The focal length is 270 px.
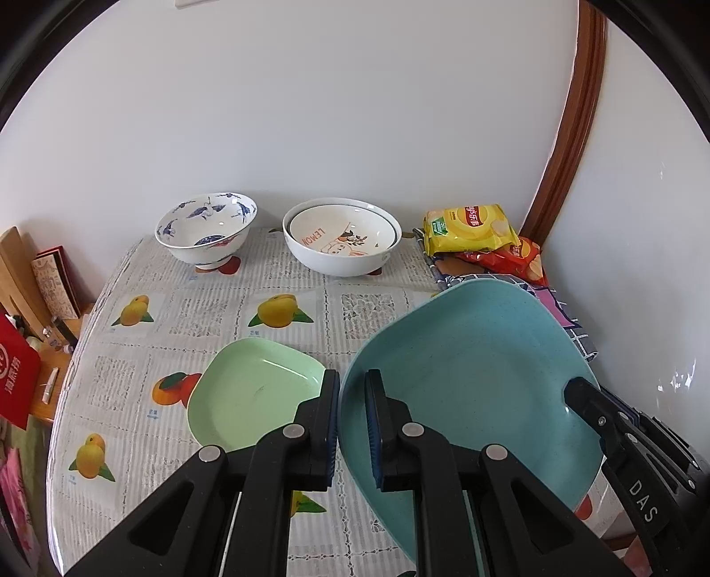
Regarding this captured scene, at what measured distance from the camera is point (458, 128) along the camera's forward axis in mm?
429

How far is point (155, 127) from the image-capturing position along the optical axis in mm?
323

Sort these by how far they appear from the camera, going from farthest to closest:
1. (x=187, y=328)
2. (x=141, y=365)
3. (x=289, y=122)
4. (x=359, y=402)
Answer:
1. (x=289, y=122)
2. (x=187, y=328)
3. (x=141, y=365)
4. (x=359, y=402)

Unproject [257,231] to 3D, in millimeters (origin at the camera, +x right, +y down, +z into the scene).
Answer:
(-186, -154, 509)

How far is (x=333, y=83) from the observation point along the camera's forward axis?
349mm

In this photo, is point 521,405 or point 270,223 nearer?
point 521,405

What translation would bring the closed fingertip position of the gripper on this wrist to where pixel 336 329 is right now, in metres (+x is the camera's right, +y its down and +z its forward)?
(-0.019, -0.008, 0.238)

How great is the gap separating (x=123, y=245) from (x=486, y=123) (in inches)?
33.73

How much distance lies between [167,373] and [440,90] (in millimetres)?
640

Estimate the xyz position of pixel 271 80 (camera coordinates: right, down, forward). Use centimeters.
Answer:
(-13.4, -38.6, 32.6)

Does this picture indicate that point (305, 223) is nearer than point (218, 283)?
No

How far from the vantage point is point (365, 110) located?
1.296 ft

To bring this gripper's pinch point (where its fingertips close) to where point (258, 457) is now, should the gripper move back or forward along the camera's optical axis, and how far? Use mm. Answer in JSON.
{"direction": "back", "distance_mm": 67}

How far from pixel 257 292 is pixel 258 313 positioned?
0.05 m

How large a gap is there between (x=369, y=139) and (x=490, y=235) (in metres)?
0.29

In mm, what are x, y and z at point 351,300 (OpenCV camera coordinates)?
(1, -12, 403)

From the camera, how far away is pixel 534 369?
0.455ft

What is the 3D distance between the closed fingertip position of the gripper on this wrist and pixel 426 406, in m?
0.04

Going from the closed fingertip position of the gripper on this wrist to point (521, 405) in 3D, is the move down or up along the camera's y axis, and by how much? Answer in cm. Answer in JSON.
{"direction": "down", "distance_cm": 2.3}

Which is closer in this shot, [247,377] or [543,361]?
[543,361]

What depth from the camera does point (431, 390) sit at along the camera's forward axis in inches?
5.29

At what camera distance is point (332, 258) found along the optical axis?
369mm

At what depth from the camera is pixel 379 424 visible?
0.262ft

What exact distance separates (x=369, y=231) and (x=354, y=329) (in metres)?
0.21

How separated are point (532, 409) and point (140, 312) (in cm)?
48.8

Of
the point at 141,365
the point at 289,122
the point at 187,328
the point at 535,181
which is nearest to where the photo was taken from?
the point at 141,365

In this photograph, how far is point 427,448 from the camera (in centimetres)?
6.8
